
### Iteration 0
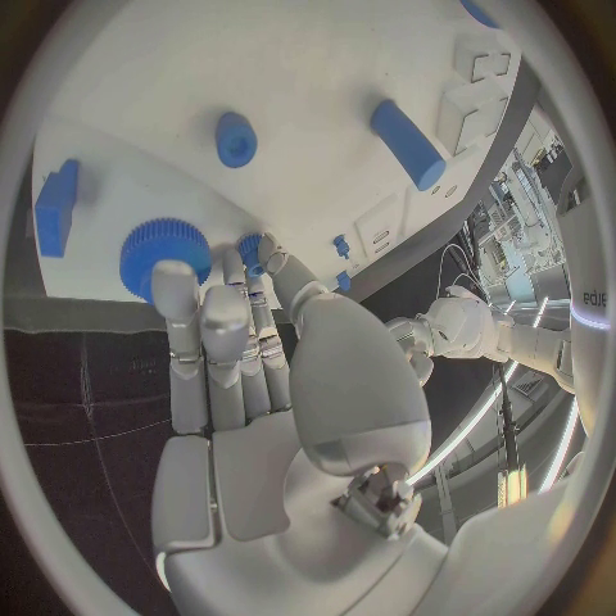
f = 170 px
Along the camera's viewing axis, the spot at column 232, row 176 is 7 cm out.
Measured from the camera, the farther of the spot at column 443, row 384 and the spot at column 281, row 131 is the spot at column 443, row 384.
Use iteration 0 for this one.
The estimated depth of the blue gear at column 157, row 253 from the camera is 7 cm.
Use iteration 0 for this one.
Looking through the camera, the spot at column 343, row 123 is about 7 cm away.

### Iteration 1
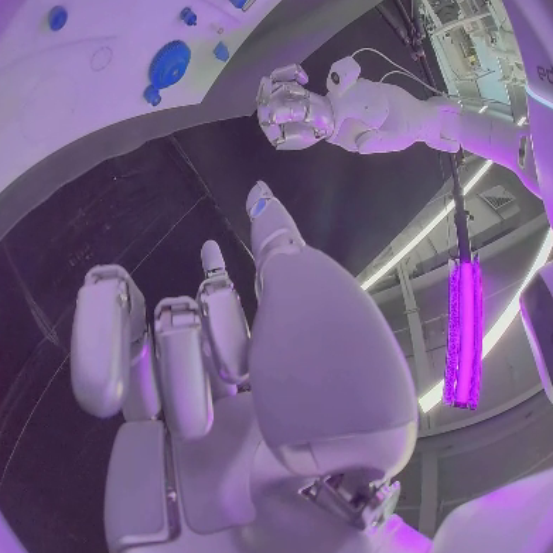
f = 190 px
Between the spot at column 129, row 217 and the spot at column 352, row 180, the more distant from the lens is the spot at column 352, row 180.
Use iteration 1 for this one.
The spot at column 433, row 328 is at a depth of 218 cm.
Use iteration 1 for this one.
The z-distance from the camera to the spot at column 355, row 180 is 105 cm.
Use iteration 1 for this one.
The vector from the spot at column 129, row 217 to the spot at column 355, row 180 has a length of 118 cm.
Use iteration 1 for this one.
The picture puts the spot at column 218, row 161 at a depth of 92 cm.
